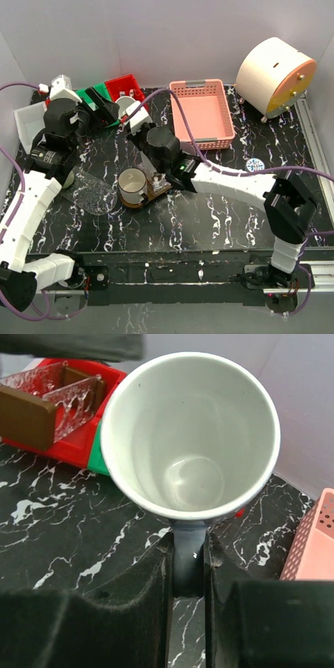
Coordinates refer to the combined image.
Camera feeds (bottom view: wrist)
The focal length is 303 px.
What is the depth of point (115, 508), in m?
0.441
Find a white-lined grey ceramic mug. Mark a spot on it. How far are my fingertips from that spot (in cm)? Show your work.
Where the fingertips would meet: pixel (189, 539), depth ≈ 14.9 cm
White-lined grey ceramic mug: pixel (188, 438), depth ≈ 15.1 cm
Ahead = object depth − fingertip depth = 15.1 − 14.9 = 0.2 cm
Right of the fingertips ≈ -0.1 cm
Down from the fingertips ≈ -5.0 cm
Total distance = √(ahead² + right² + down²) = √(0.2² + (-0.1)² + (-5.0)²) = 5.0 cm
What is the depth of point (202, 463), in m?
0.158
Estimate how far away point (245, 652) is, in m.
0.031
